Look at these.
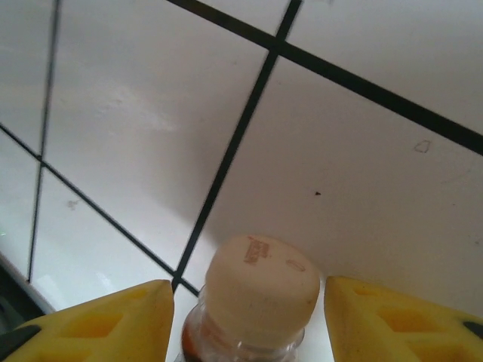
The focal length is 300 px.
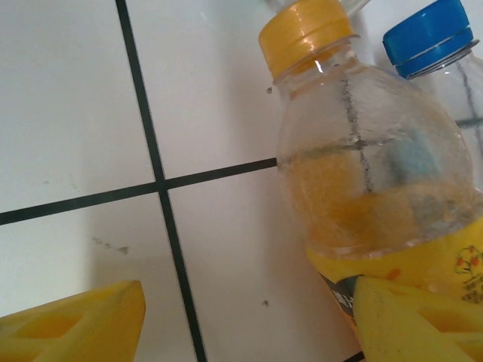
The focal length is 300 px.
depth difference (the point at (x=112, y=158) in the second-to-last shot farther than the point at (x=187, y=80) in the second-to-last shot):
28 mm.
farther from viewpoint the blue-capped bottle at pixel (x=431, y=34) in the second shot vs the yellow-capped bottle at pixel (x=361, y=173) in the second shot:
The blue-capped bottle.
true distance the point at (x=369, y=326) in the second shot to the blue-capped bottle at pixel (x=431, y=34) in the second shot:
108 mm.
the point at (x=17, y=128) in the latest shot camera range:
98 mm.
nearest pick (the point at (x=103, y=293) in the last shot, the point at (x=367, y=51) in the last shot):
The point at (x=103, y=293) in the last shot.
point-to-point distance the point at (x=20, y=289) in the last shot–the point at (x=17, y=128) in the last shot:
53 mm.
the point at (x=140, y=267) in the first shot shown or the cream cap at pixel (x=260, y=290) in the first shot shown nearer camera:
The cream cap at pixel (x=260, y=290) in the first shot shown.
